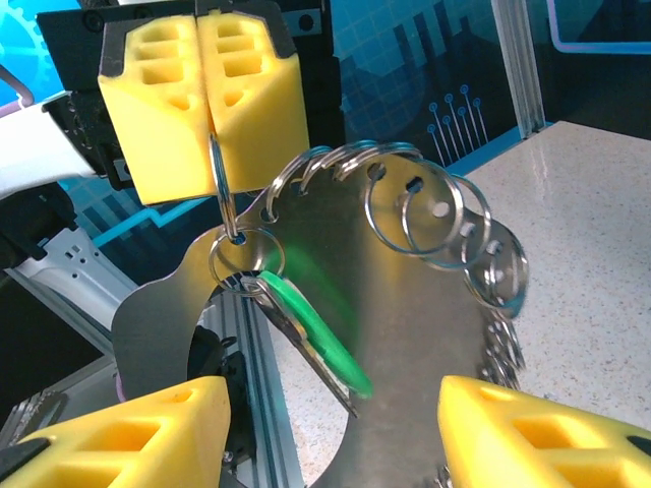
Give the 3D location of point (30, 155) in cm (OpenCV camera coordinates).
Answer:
(-22.1, -6.9, 29.3)

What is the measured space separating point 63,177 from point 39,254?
0.149 m

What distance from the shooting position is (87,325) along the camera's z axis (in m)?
0.810

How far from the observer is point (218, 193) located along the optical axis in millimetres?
90

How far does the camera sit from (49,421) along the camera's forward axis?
781mm

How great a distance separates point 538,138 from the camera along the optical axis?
0.787 meters

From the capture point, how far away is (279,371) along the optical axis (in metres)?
0.612

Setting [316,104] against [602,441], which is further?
[316,104]

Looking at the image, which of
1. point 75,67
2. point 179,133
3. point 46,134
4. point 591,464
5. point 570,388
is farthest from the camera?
point 570,388

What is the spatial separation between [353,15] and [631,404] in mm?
690

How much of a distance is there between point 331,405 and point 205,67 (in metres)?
0.492

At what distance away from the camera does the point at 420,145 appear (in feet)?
2.764

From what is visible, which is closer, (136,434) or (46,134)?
(136,434)

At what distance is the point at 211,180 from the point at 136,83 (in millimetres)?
31

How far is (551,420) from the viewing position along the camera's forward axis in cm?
7.0

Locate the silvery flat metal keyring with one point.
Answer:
[407, 306]

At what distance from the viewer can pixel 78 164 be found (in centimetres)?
27.8

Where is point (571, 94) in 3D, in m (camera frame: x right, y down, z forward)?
(0.460, -0.290, 0.742)
